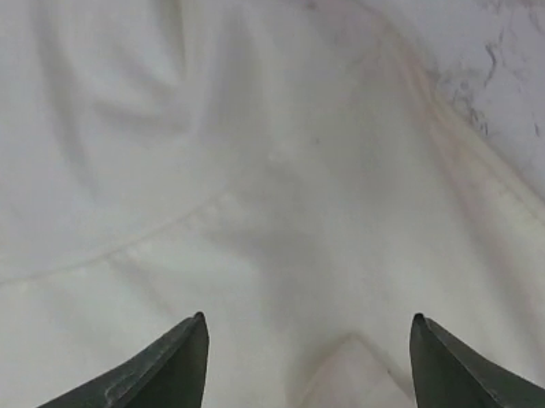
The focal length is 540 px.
**Question:** The cloth at x=144, y=129: nearer than 22 cm to the end effector's fingertips?
**Answer:** Yes.

